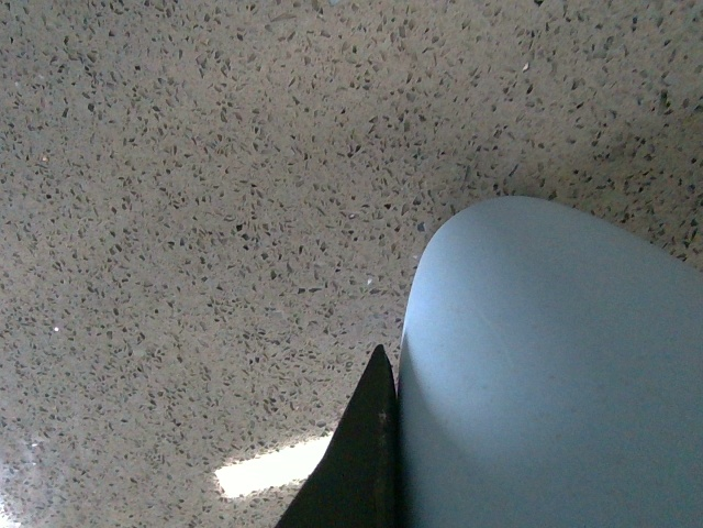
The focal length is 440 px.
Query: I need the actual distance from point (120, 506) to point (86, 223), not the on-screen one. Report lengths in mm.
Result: It comes to 127mm.
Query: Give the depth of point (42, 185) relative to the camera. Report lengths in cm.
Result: Somewhere near 17.0cm.
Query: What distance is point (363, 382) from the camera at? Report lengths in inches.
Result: The camera is 3.3in from point (363, 382).
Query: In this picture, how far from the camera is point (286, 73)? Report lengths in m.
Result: Roughly 0.149m.
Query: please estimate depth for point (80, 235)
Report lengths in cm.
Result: 17.2cm.
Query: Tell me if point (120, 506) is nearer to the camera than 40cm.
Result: Yes.
